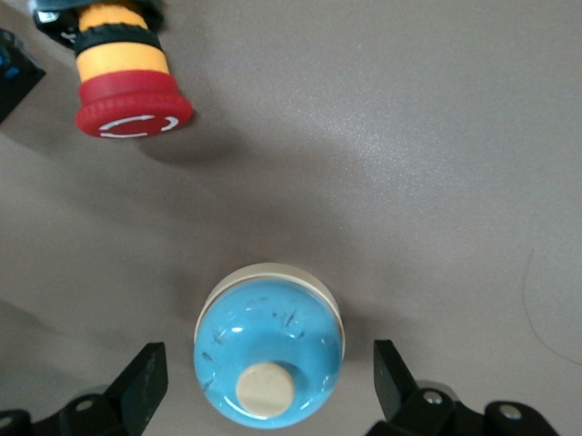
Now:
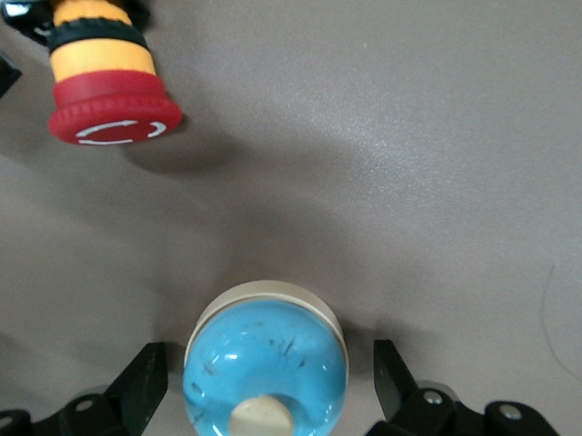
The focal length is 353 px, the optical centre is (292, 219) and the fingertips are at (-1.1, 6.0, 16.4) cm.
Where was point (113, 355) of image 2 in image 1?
[126, 337]
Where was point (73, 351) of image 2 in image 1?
[88, 334]
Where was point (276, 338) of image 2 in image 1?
[278, 312]
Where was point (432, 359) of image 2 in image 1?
[423, 340]
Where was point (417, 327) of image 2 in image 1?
[408, 306]
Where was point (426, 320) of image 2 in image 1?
[416, 299]
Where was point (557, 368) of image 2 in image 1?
[537, 343]
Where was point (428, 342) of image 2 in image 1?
[419, 322]
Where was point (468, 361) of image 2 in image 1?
[456, 339]
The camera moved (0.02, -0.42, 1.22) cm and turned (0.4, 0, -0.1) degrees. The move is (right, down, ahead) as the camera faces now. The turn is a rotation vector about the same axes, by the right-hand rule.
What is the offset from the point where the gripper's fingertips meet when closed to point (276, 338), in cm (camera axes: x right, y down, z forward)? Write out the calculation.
Same point in image 1: (278, 312)
Lens distortion: small
Without the rotation = (278, 312) rotated by (-0.4, 0, 0.1) degrees = (278, 315)
Disparity in y = 315 - 338 = -23 px
Pixels from centre = 315 - 219 = 96 px
Depth = (focal length * move down - pixels from centre * move ahead) / disparity = (353 * (-0.42) - 96 * 1.22) / (-23) = (-148.26 - 117.12) / (-23) = -265.38 / (-23) = 11.5 cm
Right of the camera = (x - centre x) * depth / focal length = (276 - 292) * 11.5 / 353 = -0.5 cm
Down from the camera = (y - centre y) * depth / focal length = (338 - 219) * 11.5 / 353 = 3.9 cm
Offset = (right, down, depth) - fingertips = (-0.5, 3.9, 11.5) - (-1.1, 6.0, 16.4) = (0.6, -2.1, -4.9) cm
Between the fingers? no
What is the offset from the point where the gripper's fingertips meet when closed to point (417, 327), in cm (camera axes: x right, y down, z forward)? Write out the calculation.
Same point in image 1: (408, 306)
Lens distortion: small
Without the rotation = (408, 306) rotated by (-0.4, 0, 0.1) degrees = (408, 309)
Disparity in y = 309 - 327 = -18 px
Pixels from centre = 309 - 219 = 90 px
Depth = (focal length * move down - pixels from centre * move ahead) / disparity = (353 * (-0.42) - 90 * 1.22) / (-18) = (-148.26 - 109.8) / (-18) = -258.06 / (-18) = 14.3 cm
Right of the camera = (x - centre x) * depth / focal length = (417 - 292) * 14.3 / 353 = 5.1 cm
Down from the camera = (y - centre y) * depth / focal length = (327 - 219) * 14.3 / 353 = 4.4 cm
Offset = (right, down, depth) - fingertips = (5.1, 4.4, 14.3) - (-1.1, 6.0, 16.4) = (6.2, -1.6, -2.1) cm
Between the fingers? no
